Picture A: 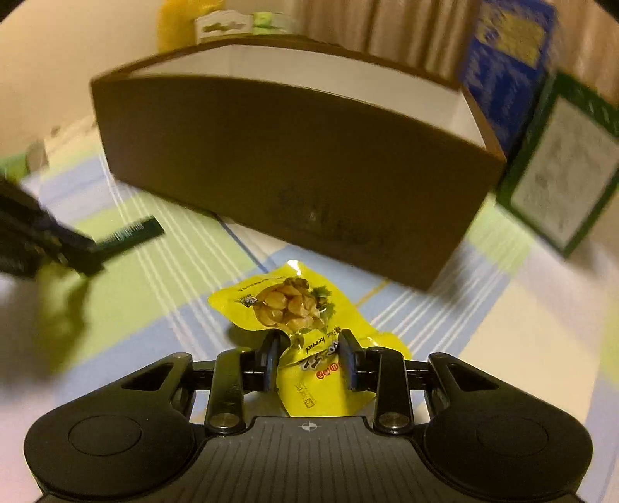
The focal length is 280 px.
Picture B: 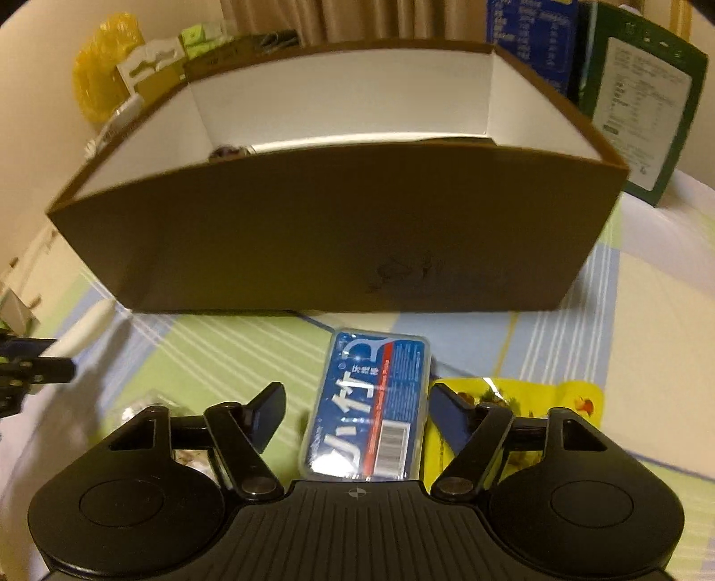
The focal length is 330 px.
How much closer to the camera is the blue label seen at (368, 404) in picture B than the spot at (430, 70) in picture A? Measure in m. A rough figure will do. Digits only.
0.84

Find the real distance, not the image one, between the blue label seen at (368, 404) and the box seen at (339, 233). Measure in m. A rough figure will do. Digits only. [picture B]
0.08

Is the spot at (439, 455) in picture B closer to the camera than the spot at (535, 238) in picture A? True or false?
True.

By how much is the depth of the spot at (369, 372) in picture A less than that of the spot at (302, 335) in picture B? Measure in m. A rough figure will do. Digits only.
0.12

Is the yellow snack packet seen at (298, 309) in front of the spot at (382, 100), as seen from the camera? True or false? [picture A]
True.

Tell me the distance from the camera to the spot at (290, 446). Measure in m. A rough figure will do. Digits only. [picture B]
0.17

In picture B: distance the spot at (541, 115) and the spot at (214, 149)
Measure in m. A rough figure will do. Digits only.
0.36

